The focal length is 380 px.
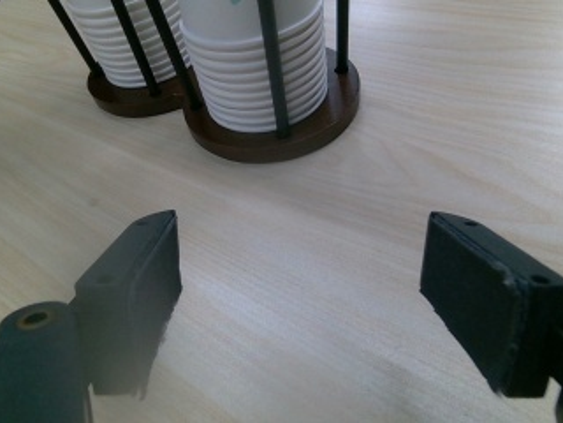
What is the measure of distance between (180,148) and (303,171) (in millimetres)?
78

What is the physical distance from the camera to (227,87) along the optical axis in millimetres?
187

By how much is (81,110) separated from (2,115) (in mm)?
69

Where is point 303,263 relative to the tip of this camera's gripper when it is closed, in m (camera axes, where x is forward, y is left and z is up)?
(0.054, -0.005, -0.016)

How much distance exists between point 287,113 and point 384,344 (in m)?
0.116

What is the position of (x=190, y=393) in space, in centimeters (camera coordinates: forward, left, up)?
(13.9, 3.3, -6.7)

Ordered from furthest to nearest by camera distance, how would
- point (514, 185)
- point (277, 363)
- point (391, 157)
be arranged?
point (391, 157) → point (514, 185) → point (277, 363)

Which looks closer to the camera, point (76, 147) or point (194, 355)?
point (194, 355)

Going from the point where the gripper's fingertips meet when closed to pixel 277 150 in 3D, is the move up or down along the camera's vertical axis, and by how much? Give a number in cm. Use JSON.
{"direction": "up", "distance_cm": 3.8}

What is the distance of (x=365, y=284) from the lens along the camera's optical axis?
157mm

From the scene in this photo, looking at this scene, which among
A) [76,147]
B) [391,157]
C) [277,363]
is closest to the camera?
[277,363]

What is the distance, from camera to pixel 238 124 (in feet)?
0.669

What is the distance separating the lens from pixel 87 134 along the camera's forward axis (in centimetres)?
24.9

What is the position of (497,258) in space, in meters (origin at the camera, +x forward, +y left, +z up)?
(0.074, -0.041, -0.009)

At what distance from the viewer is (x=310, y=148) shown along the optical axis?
0.205 metres

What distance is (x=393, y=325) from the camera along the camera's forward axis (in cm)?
14.5

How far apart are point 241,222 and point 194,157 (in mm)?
59

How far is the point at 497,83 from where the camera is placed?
0.222 m

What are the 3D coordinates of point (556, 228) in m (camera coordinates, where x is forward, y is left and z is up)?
(0.161, -0.113, -0.007)

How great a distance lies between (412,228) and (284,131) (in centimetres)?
7.9

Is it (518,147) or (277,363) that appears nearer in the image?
(277,363)

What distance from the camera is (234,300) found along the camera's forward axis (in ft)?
0.526

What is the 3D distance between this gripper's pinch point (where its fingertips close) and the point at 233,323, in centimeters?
6.2

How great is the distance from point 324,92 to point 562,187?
12.2cm

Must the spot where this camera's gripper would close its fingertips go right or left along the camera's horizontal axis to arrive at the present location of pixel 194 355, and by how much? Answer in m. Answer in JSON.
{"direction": "left", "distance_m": 0.039}

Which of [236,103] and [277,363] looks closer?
[277,363]

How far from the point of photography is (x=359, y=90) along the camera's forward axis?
222mm
